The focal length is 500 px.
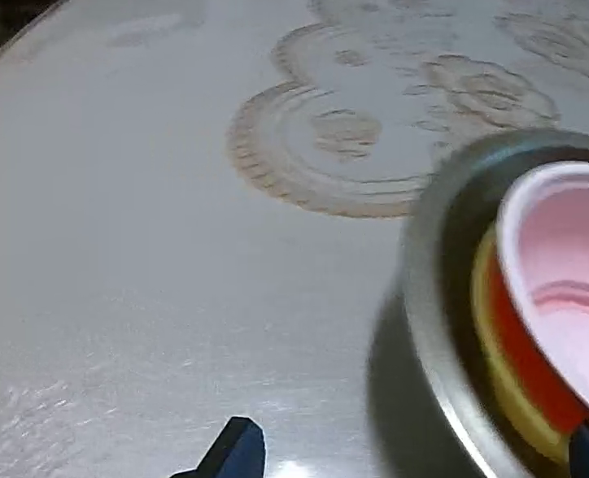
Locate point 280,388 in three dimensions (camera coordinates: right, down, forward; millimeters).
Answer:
(-6, 47, 156)

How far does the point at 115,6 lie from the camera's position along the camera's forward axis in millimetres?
339

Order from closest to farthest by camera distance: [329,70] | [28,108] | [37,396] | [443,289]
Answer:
[443,289] → [37,396] → [28,108] → [329,70]

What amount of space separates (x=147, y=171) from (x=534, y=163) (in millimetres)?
162

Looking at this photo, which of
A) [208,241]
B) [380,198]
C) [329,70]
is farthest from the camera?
[329,70]

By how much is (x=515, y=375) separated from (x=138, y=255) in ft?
0.46

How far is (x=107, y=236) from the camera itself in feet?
0.64

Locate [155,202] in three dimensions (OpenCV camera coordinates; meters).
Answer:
(-0.059, -0.016, 0.207)

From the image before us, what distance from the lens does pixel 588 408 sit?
94 millimetres

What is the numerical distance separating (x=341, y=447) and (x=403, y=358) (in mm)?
40

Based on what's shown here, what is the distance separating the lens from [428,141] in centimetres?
24.9

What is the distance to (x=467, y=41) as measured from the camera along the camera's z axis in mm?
343

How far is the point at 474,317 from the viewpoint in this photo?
0.12 m

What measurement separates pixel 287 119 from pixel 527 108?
6.15 inches

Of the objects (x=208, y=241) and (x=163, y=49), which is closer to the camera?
(x=208, y=241)

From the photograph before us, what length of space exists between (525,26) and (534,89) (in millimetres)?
130

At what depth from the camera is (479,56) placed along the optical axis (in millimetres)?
329

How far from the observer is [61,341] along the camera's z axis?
0.16 metres

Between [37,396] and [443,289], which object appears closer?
[443,289]

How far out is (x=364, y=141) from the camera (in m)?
0.24

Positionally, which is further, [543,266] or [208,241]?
[208,241]

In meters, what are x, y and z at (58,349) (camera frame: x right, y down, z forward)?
(-0.086, 0.036, 0.160)

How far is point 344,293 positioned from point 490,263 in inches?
2.52
